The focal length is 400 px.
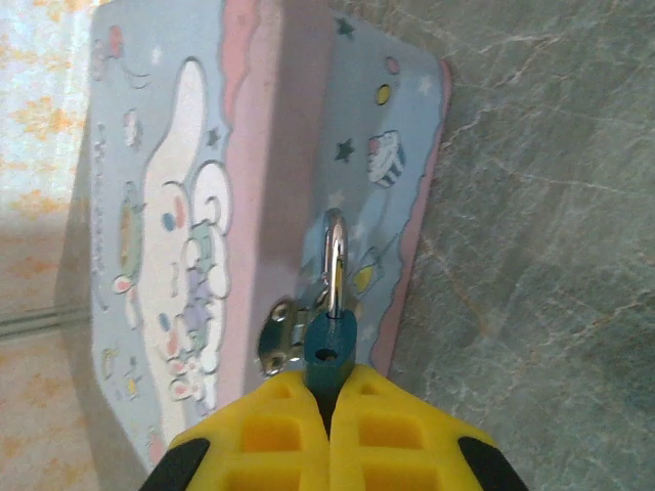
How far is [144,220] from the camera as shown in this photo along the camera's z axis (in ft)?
0.444

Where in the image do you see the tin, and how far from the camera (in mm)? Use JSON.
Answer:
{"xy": [154, 206], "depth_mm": 129}

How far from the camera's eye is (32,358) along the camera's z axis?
0.675m

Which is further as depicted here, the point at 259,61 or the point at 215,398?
the point at 215,398

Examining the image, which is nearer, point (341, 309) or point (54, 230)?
point (341, 309)

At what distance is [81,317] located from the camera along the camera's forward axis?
21.14 inches

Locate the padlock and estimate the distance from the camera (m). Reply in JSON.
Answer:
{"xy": [331, 343], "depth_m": 0.086}

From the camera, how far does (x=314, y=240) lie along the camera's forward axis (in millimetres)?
105

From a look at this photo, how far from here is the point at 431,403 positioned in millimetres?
149

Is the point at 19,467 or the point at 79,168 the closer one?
the point at 79,168

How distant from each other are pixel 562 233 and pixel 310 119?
0.256ft

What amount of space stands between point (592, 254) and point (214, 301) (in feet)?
0.339

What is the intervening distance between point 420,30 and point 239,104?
0.275 ft

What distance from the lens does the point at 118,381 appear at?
174mm

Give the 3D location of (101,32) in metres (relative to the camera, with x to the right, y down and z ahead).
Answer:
(-0.086, -0.078, 0.148)

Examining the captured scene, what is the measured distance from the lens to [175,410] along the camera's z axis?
132 mm

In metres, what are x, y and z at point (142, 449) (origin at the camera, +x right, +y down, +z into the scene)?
(-0.076, 0.084, 0.160)

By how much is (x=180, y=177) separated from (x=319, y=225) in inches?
1.70

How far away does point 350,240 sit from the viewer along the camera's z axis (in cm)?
11.8
